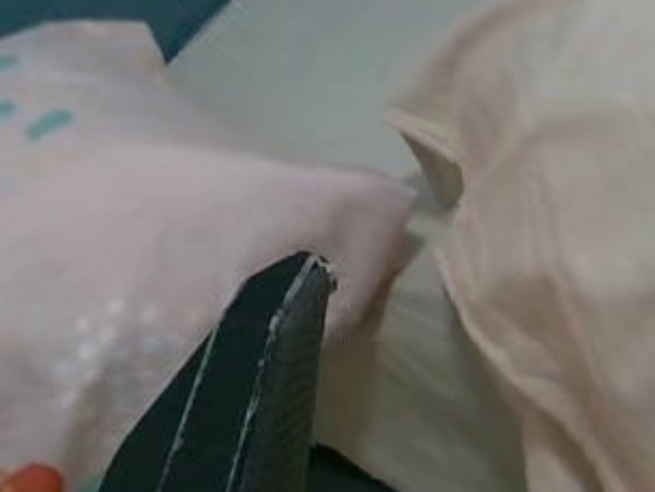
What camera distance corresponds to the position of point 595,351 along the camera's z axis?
0.282 meters

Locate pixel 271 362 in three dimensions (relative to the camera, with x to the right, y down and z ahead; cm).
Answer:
(-0.5, 1.1, 8.9)

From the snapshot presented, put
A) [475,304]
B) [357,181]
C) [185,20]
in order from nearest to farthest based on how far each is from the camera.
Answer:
[475,304] → [357,181] → [185,20]

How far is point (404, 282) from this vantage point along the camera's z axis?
0.469 meters

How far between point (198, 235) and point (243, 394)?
1.070ft

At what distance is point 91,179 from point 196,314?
79 millimetres

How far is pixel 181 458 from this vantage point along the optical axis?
0.259 feet

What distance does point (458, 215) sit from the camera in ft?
1.197

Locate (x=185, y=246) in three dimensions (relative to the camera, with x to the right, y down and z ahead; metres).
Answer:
(-0.061, -0.001, 0.403)

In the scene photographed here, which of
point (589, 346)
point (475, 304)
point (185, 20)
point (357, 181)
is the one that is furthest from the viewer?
point (185, 20)

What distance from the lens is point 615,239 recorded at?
0.900 feet

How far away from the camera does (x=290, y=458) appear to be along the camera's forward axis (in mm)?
97

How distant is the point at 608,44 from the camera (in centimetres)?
29.6

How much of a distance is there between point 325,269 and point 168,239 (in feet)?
0.944

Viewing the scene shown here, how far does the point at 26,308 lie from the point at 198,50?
0.508 m

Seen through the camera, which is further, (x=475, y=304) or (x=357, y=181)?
(x=357, y=181)

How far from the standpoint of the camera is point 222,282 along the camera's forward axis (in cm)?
40.5

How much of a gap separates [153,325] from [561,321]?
0.180 m

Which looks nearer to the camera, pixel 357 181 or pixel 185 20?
pixel 357 181

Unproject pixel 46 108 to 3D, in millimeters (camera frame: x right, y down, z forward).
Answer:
(-139, -69, 460)

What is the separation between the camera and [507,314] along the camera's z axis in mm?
329

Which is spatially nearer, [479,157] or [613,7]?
[613,7]

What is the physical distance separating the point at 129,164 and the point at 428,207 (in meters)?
0.152
